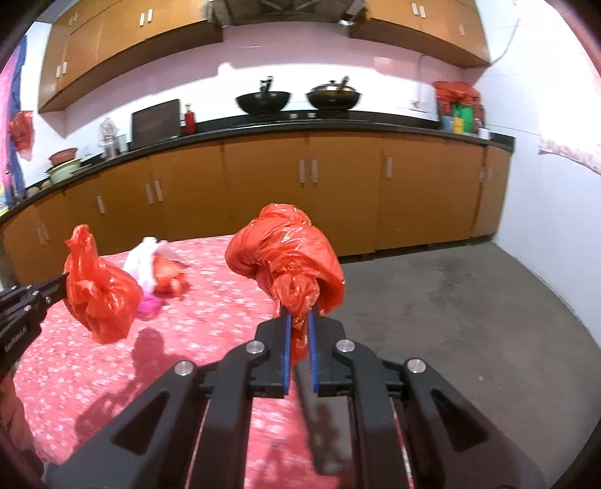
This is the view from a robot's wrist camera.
1. Tell me the distance between the camera and the knotted red plastic bag @ (287, 255).
a) 4.8 in
b) 9.1 in
a)
2. For this photo, is the small red bag @ (169, 276) or the surface at (422, 151) closer to the camera?
a) the small red bag @ (169, 276)
b) the surface at (422, 151)
a)
3. Along the viewing direction, how far away is the surface at (167, 178)?
a) 37.8 in
b) 23.5 in
a)
4. Please report the distance between the lens and the surface at (358, 241).
a) 81.1 in
b) 49.9 in
c) 214.7 in
d) 132.0 in
b)
